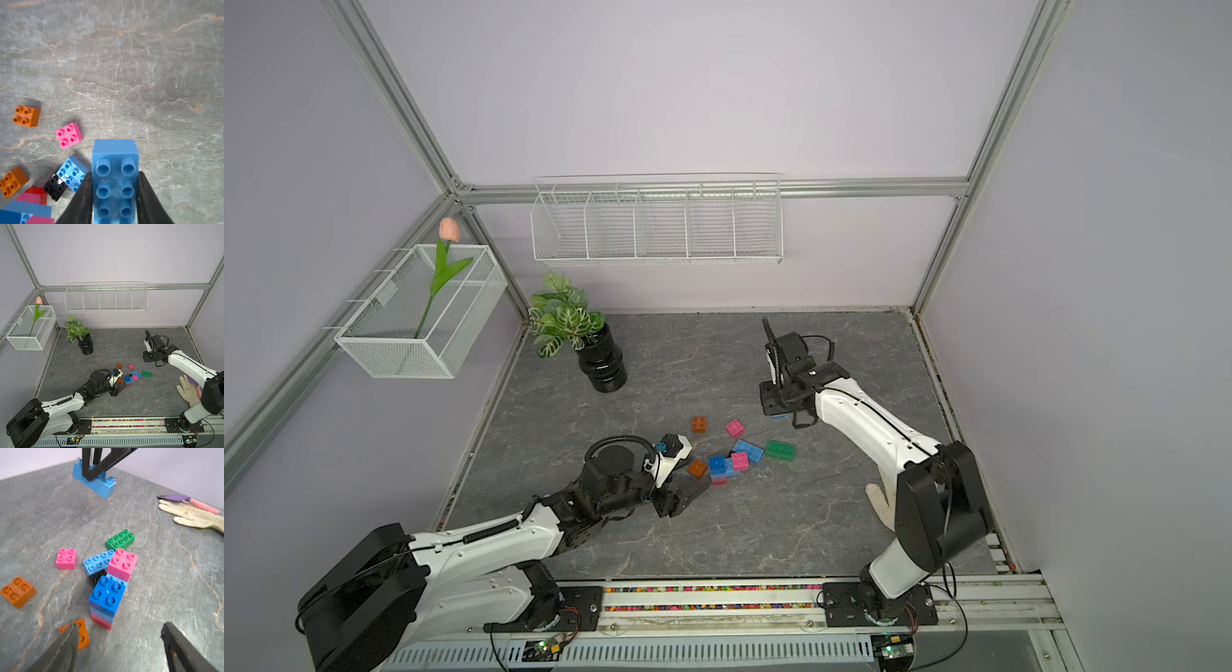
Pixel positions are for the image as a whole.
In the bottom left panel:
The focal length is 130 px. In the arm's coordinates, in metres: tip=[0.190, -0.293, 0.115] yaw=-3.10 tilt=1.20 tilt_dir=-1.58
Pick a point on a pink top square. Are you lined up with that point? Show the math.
Pink top square: pixel (123, 564)
Going straight down, the gripper lands at: (110, 651)
Error right in the image ≈ 0.009 m
Error up in the image ≈ 0.079 m
Image right, in the arm's axes = (cos(yaw), sin(yaw)) = (cos(-3.10), sin(-3.10)) = (-0.999, -0.042)
Image up, in the arm's axes = (-sin(yaw), cos(yaw)) = (0.042, -0.999)
Move = error right × image right + error up × image up = 0.009 × (-0.999, -0.042) + 0.079 × (0.042, -0.999) = (-0.006, -0.079) m
Goal = tip + move = (0.190, -0.293) + (-0.006, -0.079) = (0.184, -0.372) m
Length of the move = √((-0.006)² + (-0.079)²) = 0.079 m
Lined up (within 0.02 m)? 0.079 ≥ 0.02, so no
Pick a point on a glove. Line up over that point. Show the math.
Glove: pixel (196, 516)
Going straight down, the gripper lands at: (110, 651)
Error right in the image ≈ 0.265 m
Error up in the image ≈ 0.338 m
Image right, in the arm's axes = (cos(yaw), sin(yaw)) = (cos(-3.10), sin(-3.10)) = (-0.999, -0.042)
Image up, in the arm's axes = (-sin(yaw), cos(yaw)) = (0.042, -0.999)
Move = error right × image right + error up × image up = 0.265 × (-0.999, -0.042) + 0.338 × (0.042, -0.999) = (-0.251, -0.349) m
Goal = tip + move = (0.190, -0.293) + (-0.251, -0.349) = (-0.061, -0.642) m
Length of the move = √((-0.251)² + (-0.349)²) = 0.430 m
Lined up to begin with (within 0.02 m)? 0.430 ≥ 0.02, so no
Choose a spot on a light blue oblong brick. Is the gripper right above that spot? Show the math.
Light blue oblong brick: pixel (95, 480)
Going straight down, the gripper lands at: (110, 651)
Error right in the image ≈ -0.037 m
Error up in the image ≈ 0.172 m
Image right, in the arm's axes = (cos(yaw), sin(yaw)) = (cos(-3.10), sin(-3.10)) = (-0.999, -0.042)
Image up, in the arm's axes = (-sin(yaw), cos(yaw)) = (0.042, -0.999)
Move = error right × image right + error up × image up = -0.037 × (-0.999, -0.042) + 0.172 × (0.042, -0.999) = (0.044, -0.170) m
Goal = tip + move = (0.190, -0.293) + (0.044, -0.170) = (0.234, -0.463) m
Length of the move = √(0.044² + (-0.170)²) = 0.176 m
Lined up (within 0.02 m)? 0.176 ≥ 0.02, so no
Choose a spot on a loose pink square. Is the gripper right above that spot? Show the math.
Loose pink square: pixel (66, 558)
Going straight down, the gripper lands at: (110, 651)
Error right in the image ≈ -0.087 m
Error up in the image ≈ 0.128 m
Image right, in the arm's axes = (cos(yaw), sin(yaw)) = (cos(-3.10), sin(-3.10)) = (-0.999, -0.042)
Image up, in the arm's axes = (-sin(yaw), cos(yaw)) = (0.042, -0.999)
Move = error right × image right + error up × image up = -0.087 × (-0.999, -0.042) + 0.128 × (0.042, -0.999) = (0.092, -0.124) m
Goal = tip + move = (0.190, -0.293) + (0.092, -0.124) = (0.282, -0.417) m
Length of the move = √(0.092² + (-0.124)²) = 0.154 m
Lined up (within 0.02 m)? 0.154 ≥ 0.02, so no
